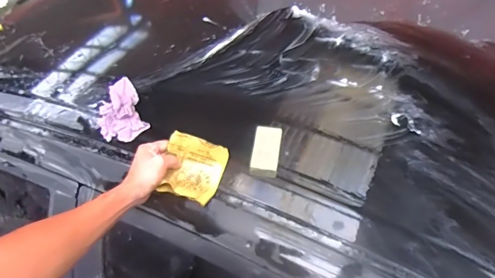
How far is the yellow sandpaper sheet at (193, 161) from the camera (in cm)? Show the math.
Opposite edges: (200, 138), (181, 196)
True size ~ 11.3 cm
Size in pixels = sqrt((200 - 181)**2 + (196 - 138)**2) = 61 px
Focal length ~ 370 px
Distance from the camera = focal length * true size / size in pixels = 370 * 11.3 / 61 = 68.5 cm
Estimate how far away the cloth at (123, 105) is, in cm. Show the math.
Opposite edges: (109, 86), (131, 141)
True size ~ 12.8 cm
Size in pixels = sqrt((131 - 109)**2 + (141 - 86)**2) = 59 px
Distance from the camera = focal length * true size / size in pixels = 370 * 12.8 / 59 = 80.3 cm
